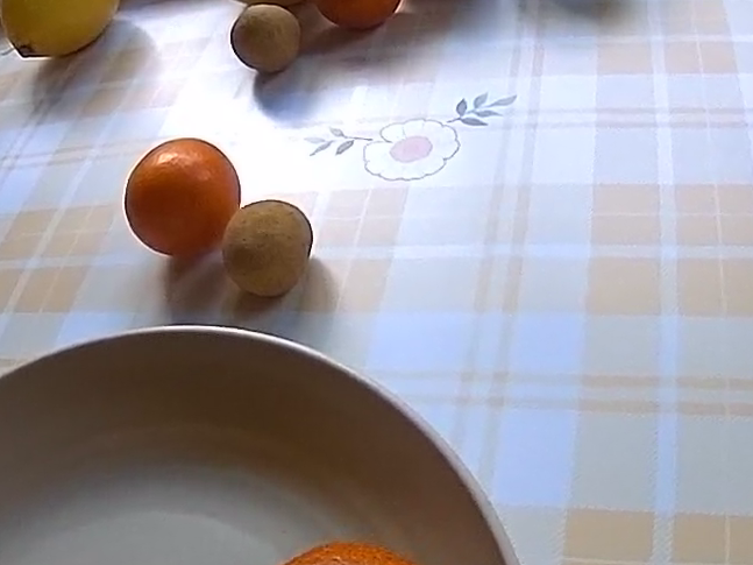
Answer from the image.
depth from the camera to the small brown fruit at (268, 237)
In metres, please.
0.236 metres.

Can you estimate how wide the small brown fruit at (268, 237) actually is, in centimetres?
2.5 centimetres or so.

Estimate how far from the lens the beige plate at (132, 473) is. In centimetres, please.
The depth is 22.1 centimetres.

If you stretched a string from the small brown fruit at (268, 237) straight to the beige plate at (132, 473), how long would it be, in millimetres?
They're about 74 millimetres apart.

